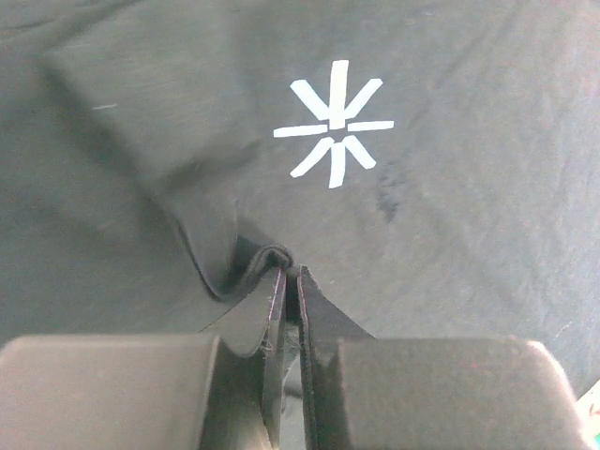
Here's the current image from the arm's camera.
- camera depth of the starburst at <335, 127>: 161 mm
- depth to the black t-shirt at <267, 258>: 172 mm
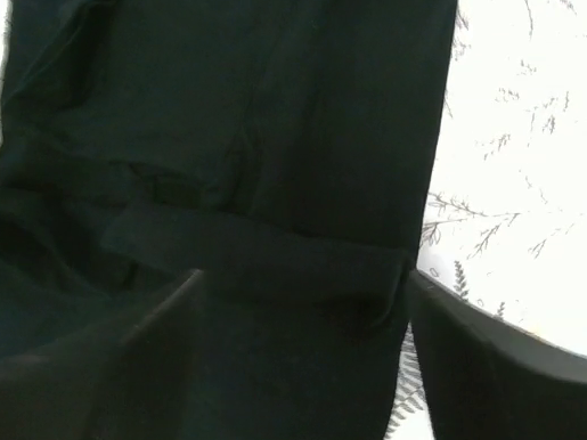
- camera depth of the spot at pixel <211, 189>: 233 mm
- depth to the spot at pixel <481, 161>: 209 mm
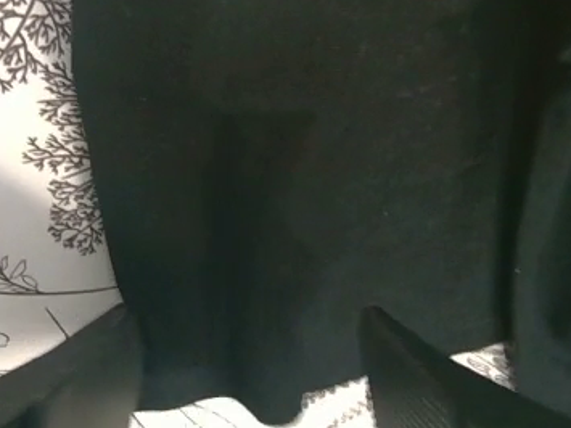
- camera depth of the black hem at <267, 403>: 181 mm
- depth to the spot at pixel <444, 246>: 173 mm
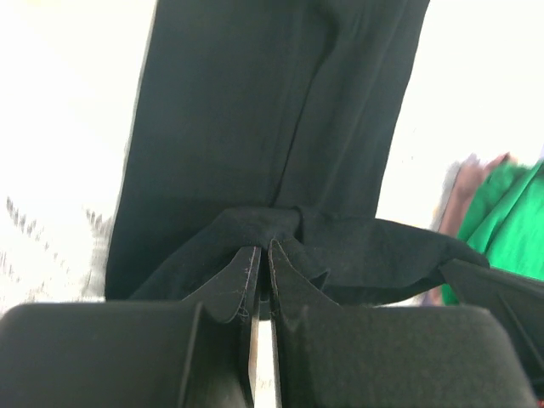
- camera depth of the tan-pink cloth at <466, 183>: 438 mm
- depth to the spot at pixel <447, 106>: 396 mm
